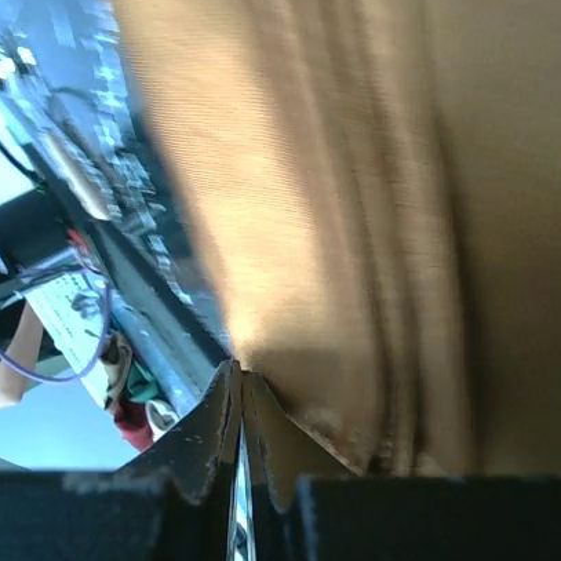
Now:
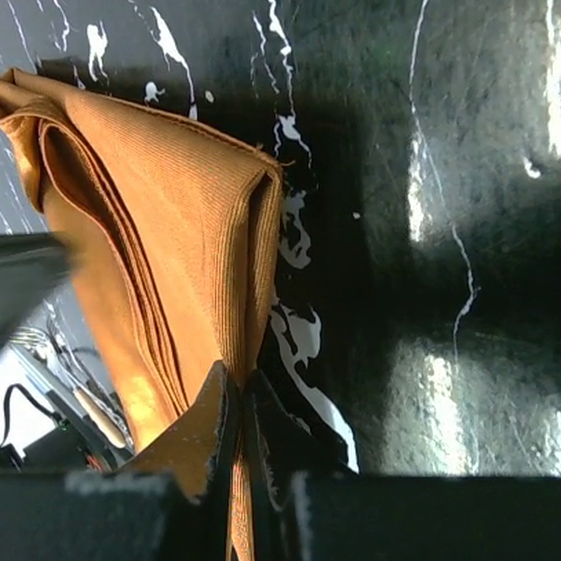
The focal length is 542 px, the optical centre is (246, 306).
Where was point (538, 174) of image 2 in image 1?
out of view
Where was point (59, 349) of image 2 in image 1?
[25, 68]
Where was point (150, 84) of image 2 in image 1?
out of view
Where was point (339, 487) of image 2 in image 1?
on the gripper
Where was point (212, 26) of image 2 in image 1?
out of view
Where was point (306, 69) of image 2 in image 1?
out of view
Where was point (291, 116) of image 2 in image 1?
out of view
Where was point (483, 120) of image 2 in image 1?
out of view
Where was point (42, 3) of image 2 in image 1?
out of view
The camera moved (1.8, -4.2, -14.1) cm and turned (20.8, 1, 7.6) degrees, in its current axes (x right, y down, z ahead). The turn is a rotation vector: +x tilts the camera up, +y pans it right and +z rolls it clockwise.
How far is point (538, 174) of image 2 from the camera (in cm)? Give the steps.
Same point in image 1: out of view, so can't triangulate
Depth ≈ 8.0 cm
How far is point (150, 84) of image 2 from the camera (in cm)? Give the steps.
Same point in image 1: out of view, so can't triangulate
Depth ≈ 15.2 cm
